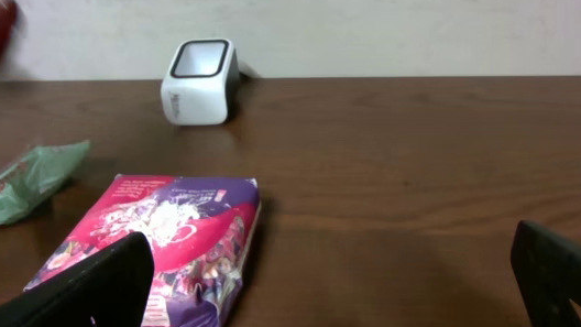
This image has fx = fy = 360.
Sideways move to line up with the white barcode scanner, please. Answer in inches. No need to be exact. Write numbers in words.
Answer: left by six inches
Is the purple liner pack leftwards compared to the claw? True or false?
Answer: true
How far away along the pointing direction is the purple liner pack from the gripper fingertips, in inches? No need to be exact. Write numbers in words.
Answer: five inches
How far does the TCP still need to travel forward to reach the level of the white barcode scanner, in inches? No need to be exact. Write numbers in words.
Answer: fifteen inches
